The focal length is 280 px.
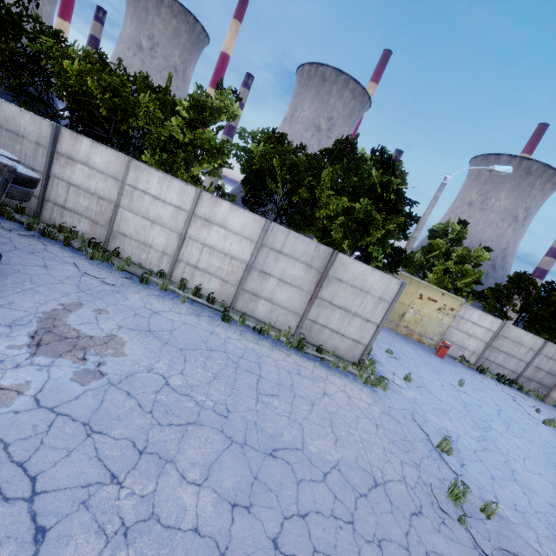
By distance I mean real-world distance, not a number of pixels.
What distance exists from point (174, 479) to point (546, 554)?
8.01 metres

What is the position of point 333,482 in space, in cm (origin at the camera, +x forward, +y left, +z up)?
(533, -106, -392)

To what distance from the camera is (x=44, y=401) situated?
442 centimetres

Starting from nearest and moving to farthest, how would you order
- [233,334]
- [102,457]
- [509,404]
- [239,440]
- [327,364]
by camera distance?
[102,457], [239,440], [233,334], [327,364], [509,404]

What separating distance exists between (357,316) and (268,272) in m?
3.80

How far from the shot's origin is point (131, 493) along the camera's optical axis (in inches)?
148

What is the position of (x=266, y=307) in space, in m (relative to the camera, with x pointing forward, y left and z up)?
(10.93, 0.46, -1.14)

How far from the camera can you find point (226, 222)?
10367mm

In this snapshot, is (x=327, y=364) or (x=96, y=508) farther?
(x=327, y=364)

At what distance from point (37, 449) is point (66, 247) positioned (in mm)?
8213

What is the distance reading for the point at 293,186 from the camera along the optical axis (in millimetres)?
12977

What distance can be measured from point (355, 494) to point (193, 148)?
1186cm

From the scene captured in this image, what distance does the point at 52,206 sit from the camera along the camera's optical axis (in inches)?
426

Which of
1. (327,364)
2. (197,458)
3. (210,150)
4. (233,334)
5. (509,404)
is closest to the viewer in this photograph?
(197,458)

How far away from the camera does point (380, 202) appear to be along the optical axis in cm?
1317

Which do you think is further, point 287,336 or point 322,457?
point 287,336

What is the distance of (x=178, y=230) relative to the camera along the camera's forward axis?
34.6 feet

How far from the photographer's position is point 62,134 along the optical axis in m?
10.2

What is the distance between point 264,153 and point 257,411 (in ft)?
34.3

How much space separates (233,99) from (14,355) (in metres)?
11.2

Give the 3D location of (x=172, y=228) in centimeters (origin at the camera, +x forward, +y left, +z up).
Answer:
(1054, 400, 189)

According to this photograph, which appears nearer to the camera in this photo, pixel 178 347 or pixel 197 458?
pixel 197 458

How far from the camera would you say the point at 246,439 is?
5.41m
